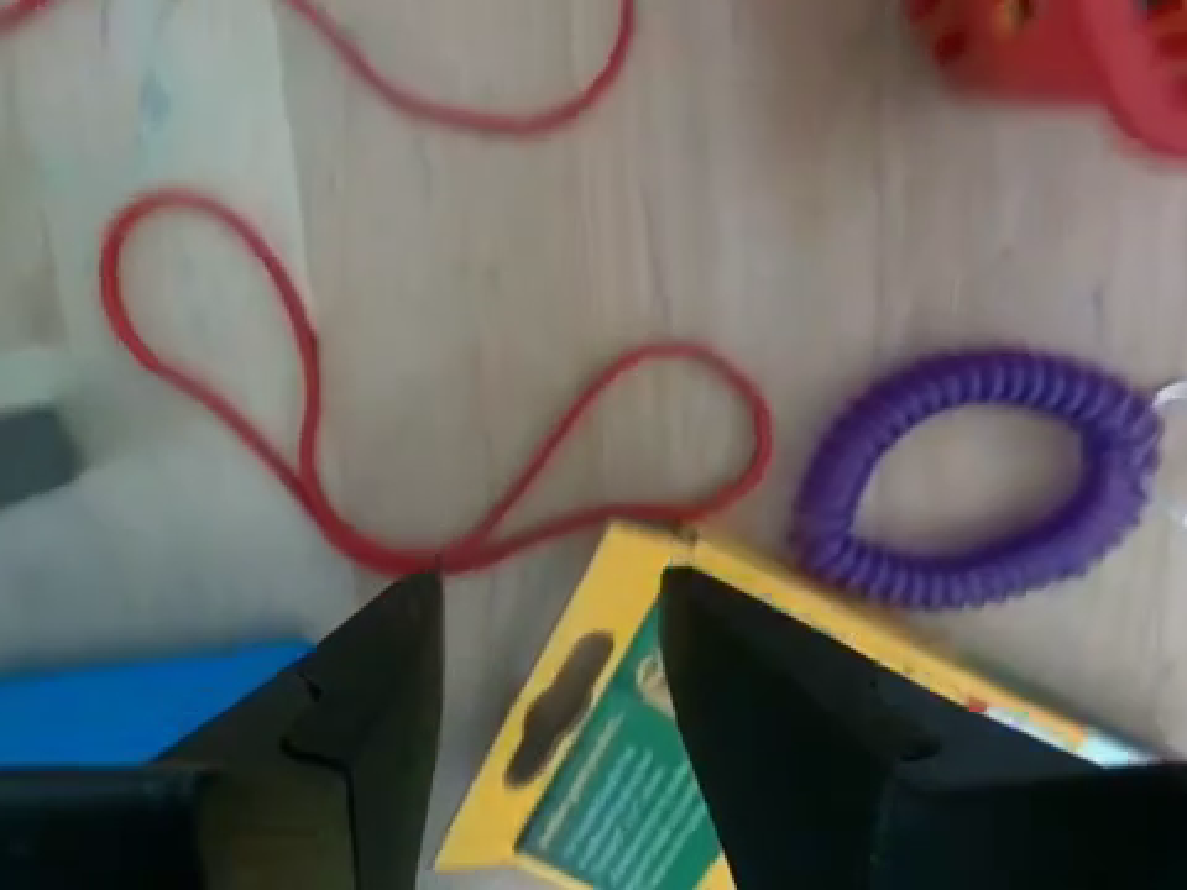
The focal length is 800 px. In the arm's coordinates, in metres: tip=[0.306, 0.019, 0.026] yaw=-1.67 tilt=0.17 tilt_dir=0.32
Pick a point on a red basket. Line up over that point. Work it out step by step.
Red basket: at (1158, 60)
Going straight down, the gripper lands at: (552, 523)
Offset right in the image ≈ 0.053 m
Offset up in the image ≈ 0.061 m
Image right, in the arm's axes = (cos(yaw), sin(yaw)) = (cos(-1.67), sin(-1.67)) = (-0.099, -0.995)
Image up, in the arm's axes = (-sin(yaw), cos(yaw)) = (0.995, -0.099)
Move = offset right × image right + offset up × image up = 0.053 × (-0.099, -0.995) + 0.061 × (0.995, -0.099) = (0.055, -0.059) m
New position = tip + move = (0.306, 0.019) + (0.055, -0.059) = (0.361, -0.040) m
Distance to move = √(0.055² + (-0.059)²) = 0.081 m
Already lined up (within 0.02 m)? 0.081 ≥ 0.02, so no
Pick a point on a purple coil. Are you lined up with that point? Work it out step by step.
Purple coil: at (1010, 379)
Going straight down, the gripper lands at: (552, 523)
Offset right in the image ≈ 0.071 m
Offset up in the image ≈ 0.026 m
Image right, in the arm's axes = (cos(yaw), sin(yaw)) = (cos(-1.67), sin(-1.67)) = (-0.099, -0.995)
Image up, in the arm's axes = (-sin(yaw), cos(yaw)) = (0.995, -0.099)
Move = offset right × image right + offset up × image up = 0.071 × (-0.099, -0.995) + 0.026 × (0.995, -0.099) = (0.019, -0.073) m
New position = tip + move = (0.306, 0.019) + (0.019, -0.073) = (0.325, -0.054) m
Distance to move = √(0.019² + (-0.073)²) = 0.075 m
Lined up (within 0.02 m)? 0.075 ≥ 0.02, so no
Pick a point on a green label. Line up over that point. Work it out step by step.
Green label: at (619, 829)
Going straight down, the gripper lands at: (552, 523)
Offset right in the image ≈ 0.013 m
Offset up in the image ≈ -0.063 m
Image right, in the arm's axes = (cos(yaw), sin(yaw)) = (cos(-1.67), sin(-1.67)) = (-0.099, -0.995)
Image up, in the arm's axes = (-sin(yaw), cos(yaw)) = (0.995, -0.099)
Move = offset right × image right + offset up × image up = 0.013 × (-0.099, -0.995) + (-0.063) × (0.995, -0.099) = (-0.064, -0.007) m
New position = tip + move = (0.306, 0.019) + (-0.064, -0.007) = (0.242, 0.012) m
Distance to move = √((-0.064)² + (-0.007)²) = 0.064 m
Already lined up (within 0.02 m)? 0.064 ≥ 0.02, so no
